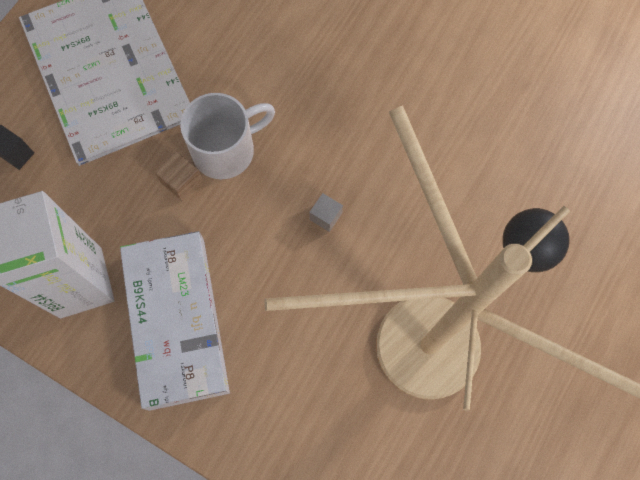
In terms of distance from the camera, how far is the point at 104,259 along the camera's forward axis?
2.804ft

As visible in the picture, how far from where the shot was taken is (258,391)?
0.810 metres

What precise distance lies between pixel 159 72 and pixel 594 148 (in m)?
0.569

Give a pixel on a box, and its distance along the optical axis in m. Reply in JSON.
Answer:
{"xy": [50, 258], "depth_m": 0.653}

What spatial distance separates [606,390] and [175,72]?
0.659 metres

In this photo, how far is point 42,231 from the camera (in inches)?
26.01

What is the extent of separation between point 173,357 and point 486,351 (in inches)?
14.15

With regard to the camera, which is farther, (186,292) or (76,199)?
(76,199)

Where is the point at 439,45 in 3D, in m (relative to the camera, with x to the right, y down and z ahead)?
(0.160, -0.260, 0.945)

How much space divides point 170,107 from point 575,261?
54.1 centimetres

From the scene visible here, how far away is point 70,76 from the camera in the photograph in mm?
918

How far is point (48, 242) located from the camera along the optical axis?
2.157 feet

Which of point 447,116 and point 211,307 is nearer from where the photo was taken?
point 211,307

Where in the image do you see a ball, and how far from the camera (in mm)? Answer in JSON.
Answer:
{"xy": [547, 246], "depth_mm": 594}

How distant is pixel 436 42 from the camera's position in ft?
3.105

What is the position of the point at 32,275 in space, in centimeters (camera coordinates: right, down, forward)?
(-27.5, 3.4, 67.6)

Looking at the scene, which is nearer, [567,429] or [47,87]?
[567,429]

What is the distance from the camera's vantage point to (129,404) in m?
0.804

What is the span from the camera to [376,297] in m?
0.512
